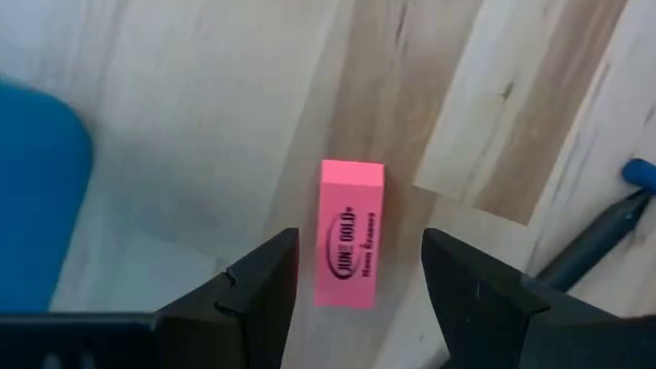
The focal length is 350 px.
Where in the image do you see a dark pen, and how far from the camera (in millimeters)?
(596, 238), 115 millimeters

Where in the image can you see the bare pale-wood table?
[205, 118]

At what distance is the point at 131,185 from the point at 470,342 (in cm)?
11.7

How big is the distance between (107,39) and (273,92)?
58 mm

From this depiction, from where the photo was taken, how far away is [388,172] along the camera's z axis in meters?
0.121

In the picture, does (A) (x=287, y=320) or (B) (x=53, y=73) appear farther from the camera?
(B) (x=53, y=73)

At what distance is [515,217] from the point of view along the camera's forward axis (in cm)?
12.2

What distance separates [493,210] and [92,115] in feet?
0.470

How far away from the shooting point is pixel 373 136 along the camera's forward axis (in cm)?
11.9

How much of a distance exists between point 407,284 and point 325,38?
0.297ft

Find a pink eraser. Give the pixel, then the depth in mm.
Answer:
(351,235), 114 mm

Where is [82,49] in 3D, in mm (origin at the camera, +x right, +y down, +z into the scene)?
(-83, -45, 117)

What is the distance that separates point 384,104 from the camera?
0.385 feet

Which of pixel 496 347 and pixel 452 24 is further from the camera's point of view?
pixel 452 24

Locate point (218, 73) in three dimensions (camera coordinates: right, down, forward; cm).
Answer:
(-3.7, -3.7, 11.7)

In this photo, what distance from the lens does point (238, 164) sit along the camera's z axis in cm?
12.1

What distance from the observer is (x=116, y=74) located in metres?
0.118

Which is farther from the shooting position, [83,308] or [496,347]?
[83,308]

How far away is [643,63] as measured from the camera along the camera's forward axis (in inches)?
4.48

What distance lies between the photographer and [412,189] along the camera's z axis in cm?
12.1
